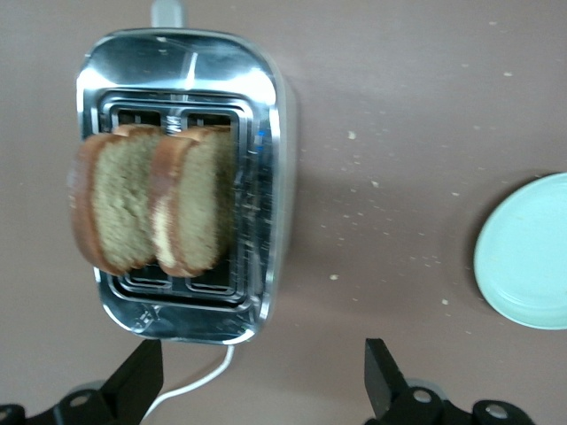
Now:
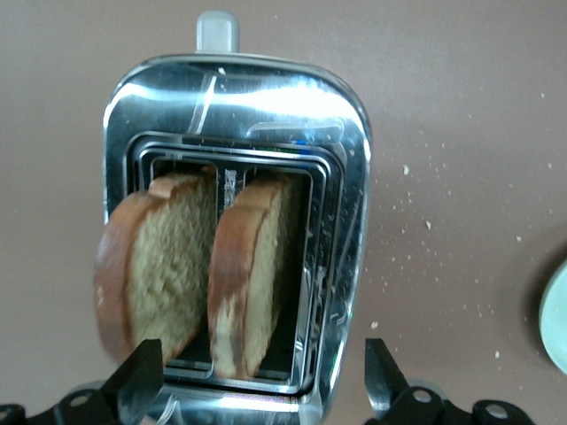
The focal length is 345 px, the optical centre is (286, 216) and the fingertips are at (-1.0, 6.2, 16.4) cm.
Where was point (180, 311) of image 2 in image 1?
[140, 231]
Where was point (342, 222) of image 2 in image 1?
[259, 154]
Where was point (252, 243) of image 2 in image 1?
[179, 159]
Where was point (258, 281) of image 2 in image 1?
[191, 195]
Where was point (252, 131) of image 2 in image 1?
[186, 84]
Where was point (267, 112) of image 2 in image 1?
[195, 68]
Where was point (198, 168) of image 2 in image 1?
[154, 120]
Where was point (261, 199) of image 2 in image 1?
[192, 134]
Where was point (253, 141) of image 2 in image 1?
[187, 91]
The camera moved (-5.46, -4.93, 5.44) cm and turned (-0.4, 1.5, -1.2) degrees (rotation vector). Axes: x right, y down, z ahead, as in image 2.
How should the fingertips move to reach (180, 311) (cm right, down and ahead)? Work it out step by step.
Same point in image 1: (140, 231)
Lens distortion: small
Without the rotation = (140, 231) rotated by (0.4, -1.5, 1.2) degrees = (129, 226)
Parallax in y = 226 - 311 = -85 px
Pixels from centre = 226 - 216 = 10 px
Depth = (focal length · move down - pixels from centre · move ahead) / parallax = (345 · (-4.93) - 10 · 5.44) / (-85) = (-1700.85 - 54.4) / (-85) = -1755.25 / (-85) = 20.6 cm
Right of the camera = (x - centre x) · depth / focal length = (180 - 286) · 20.6 / 345 = -6.3 cm
Down from the camera = (y - centre y) · depth / focal length = (311 - 216) · 20.6 / 345 = 5.7 cm
Offset = (right, down, depth) - fingertips = (-6.3, 5.7, 20.6) - (-1.0, 6.2, 16.4) = (-5.3, -0.5, 4.2) cm
Is that point where the fingertips would close? no
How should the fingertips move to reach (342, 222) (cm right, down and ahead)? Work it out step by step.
Same point in image 1: (259, 154)
Lens distortion: small
Without the rotation = (259, 154) rotated by (0.4, -1.5, 1.2) degrees = (251, 151)
Parallax in x = 251 - 342 = -91 px
Pixels from centre = 251 - 286 = -35 px
Depth = (focal length · move right - pixels from centre · move ahead) / parallax = (345 · (-5.46) - (-35) · 5.44) / (-91) = (-1883.7 - (-190.4)) / (-91) = -1693.3 / (-91) = 18.6 cm
Right of the camera = (x - centre x) · depth / focal length = (342 - 286) · 18.6 / 345 = 3.0 cm
Down from the camera = (y - centre y) · depth / focal length = (222 - 216) · 18.6 / 345 = 0.3 cm
Offset = (right, down, depth) - fingertips = (3.0, 0.3, 18.6) - (-1.0, 6.2, 16.4) = (4.0, -5.9, 2.2) cm
Is that point where the fingertips would close? no
